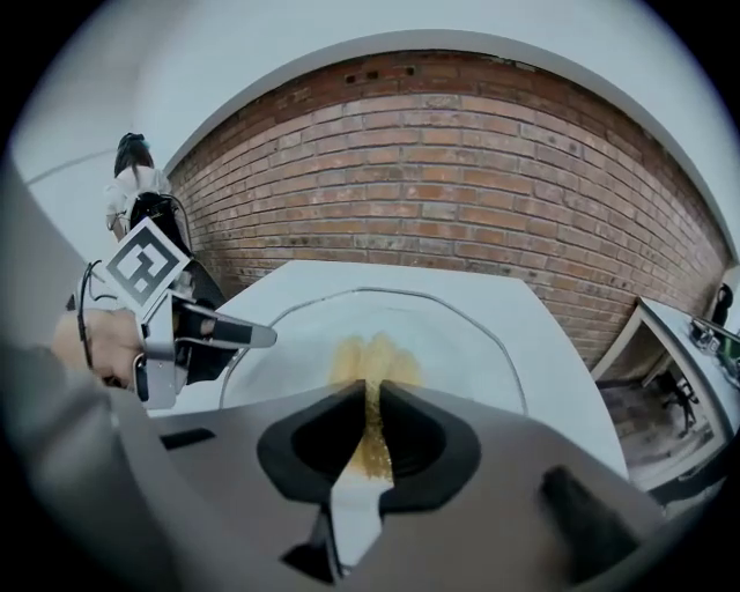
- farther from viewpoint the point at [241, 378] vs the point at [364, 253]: point at [364, 253]
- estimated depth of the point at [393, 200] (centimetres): 54
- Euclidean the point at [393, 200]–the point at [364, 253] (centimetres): 23
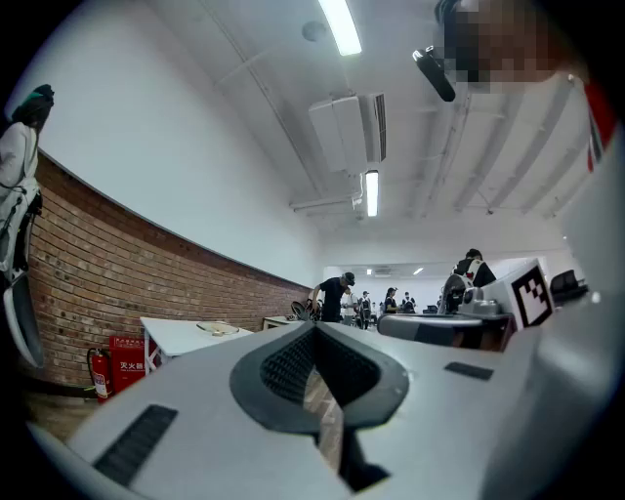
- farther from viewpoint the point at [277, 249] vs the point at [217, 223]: point at [277, 249]
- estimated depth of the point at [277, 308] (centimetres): 251
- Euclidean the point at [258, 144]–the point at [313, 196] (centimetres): 150
